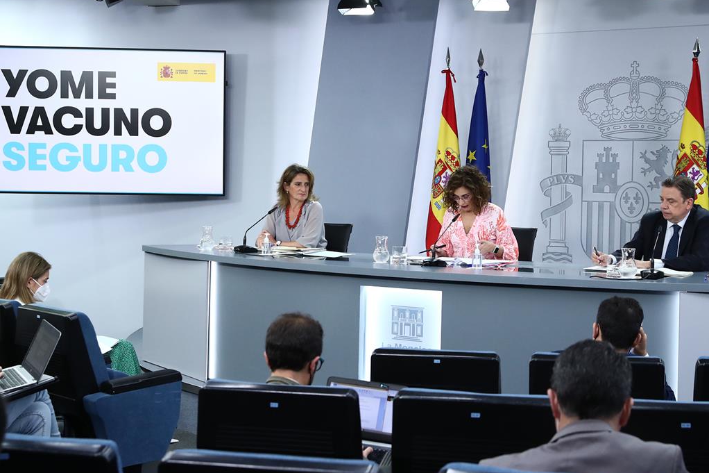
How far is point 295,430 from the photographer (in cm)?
212

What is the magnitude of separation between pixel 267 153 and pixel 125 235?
1.62 meters

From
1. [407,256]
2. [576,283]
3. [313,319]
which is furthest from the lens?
[407,256]

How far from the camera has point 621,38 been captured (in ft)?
22.1

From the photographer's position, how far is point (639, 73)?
6673mm

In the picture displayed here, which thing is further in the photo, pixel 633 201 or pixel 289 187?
pixel 633 201

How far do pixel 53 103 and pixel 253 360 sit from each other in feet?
12.4

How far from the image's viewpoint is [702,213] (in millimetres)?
4387

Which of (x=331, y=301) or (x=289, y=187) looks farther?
(x=289, y=187)

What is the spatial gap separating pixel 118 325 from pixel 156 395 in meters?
4.52

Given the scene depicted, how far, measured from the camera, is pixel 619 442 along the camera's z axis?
1.58m

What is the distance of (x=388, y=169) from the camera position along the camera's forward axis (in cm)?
728

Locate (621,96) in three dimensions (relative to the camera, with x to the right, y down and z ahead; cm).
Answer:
(220, -115, 673)

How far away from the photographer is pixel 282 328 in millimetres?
2342

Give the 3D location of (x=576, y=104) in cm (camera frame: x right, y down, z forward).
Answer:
(187, -111, 689)

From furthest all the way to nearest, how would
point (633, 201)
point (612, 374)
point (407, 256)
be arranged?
point (633, 201)
point (407, 256)
point (612, 374)

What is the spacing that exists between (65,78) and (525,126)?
4132 mm

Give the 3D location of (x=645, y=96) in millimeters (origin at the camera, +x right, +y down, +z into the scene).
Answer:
(2370, -1136, 6672)

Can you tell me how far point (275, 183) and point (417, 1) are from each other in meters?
2.09

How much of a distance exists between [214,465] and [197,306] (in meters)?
3.85

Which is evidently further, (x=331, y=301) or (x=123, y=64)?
(x=123, y=64)

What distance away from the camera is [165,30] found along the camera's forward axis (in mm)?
7841

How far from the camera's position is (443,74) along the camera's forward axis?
732 cm
